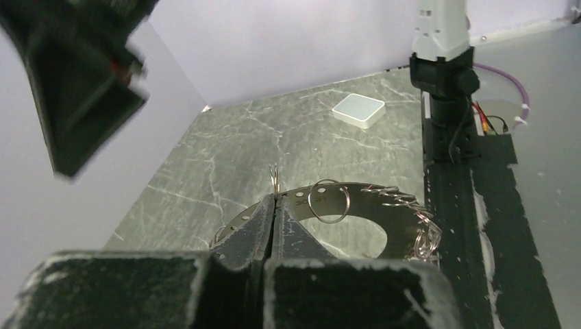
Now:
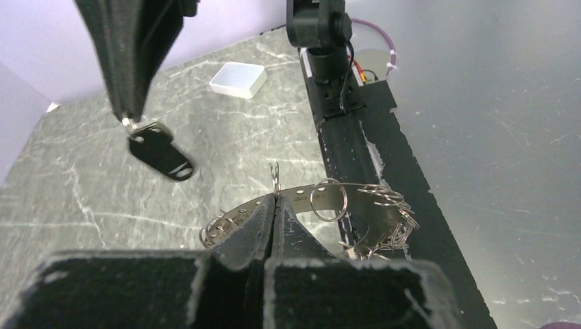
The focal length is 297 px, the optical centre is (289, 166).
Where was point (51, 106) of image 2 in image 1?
[205, 108]
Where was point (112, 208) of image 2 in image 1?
[234, 197]
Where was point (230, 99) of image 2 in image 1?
[347, 126]
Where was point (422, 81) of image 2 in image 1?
[555, 142]
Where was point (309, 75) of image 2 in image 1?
[427, 116]
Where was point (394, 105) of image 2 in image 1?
[513, 161]
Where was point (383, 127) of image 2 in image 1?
[496, 181]
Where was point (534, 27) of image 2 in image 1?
out of view
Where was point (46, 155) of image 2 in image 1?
[196, 145]
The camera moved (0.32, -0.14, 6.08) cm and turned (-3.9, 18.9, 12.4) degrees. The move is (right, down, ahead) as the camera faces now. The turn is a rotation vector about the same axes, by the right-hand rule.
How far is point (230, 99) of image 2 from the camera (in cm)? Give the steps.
Same point in image 1: (347, 126)
Lens distortion: small
Corrected for the turn = (347, 126) rotated by (3.9, -18.9, -12.4) degrees = (237, 104)
Disparity in x = 237 - 230 = 7 px, too small to triangulate
Depth by eye ~ 58.1 cm
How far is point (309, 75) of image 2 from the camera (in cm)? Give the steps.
Same point in image 1: (427, 116)
Lens distortion: small
Corrected for the turn = (427, 116) rotated by (3.9, -18.9, -12.4) degrees = (308, 83)
Disparity in y = 83 - 75 = 8 px, too small to triangulate
Depth by eye ~ 54.8 cm
